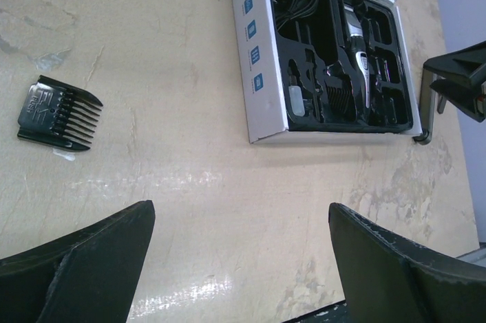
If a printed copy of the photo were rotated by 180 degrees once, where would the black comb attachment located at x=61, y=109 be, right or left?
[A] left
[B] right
[B]
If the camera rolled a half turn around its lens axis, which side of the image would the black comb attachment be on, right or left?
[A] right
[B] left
[A]
